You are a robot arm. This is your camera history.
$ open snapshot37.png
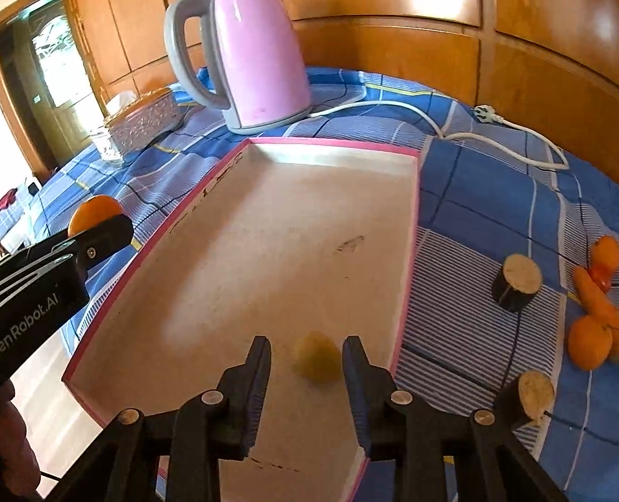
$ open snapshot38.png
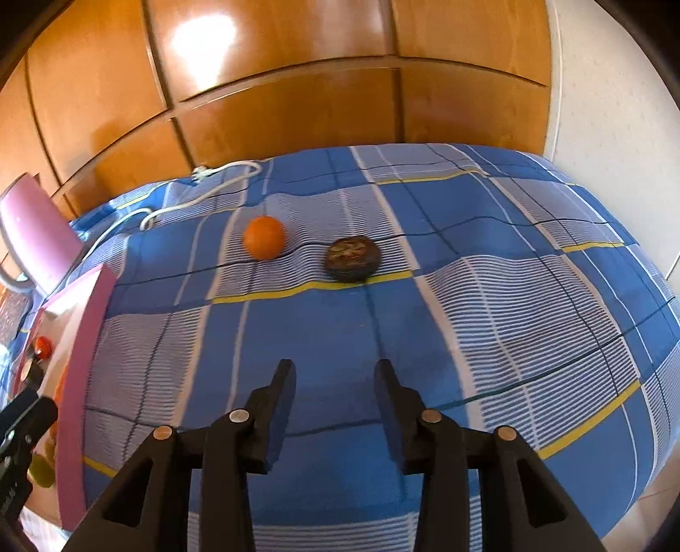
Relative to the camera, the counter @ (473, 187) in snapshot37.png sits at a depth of twenty-five centimetres.
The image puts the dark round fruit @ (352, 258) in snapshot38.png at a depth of nineteen centimetres.
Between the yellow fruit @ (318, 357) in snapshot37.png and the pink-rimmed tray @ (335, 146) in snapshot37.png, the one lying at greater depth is the pink-rimmed tray.
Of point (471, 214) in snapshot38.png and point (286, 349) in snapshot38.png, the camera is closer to point (286, 349) in snapshot38.png.
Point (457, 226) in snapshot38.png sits twenty-two centimetres from the camera.
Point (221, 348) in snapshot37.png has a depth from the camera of sixteen centimetres.
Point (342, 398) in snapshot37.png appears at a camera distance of fourteen centimetres.
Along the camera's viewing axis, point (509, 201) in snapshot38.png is twenty-five centimetres out.
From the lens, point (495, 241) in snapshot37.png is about twenty centimetres away.
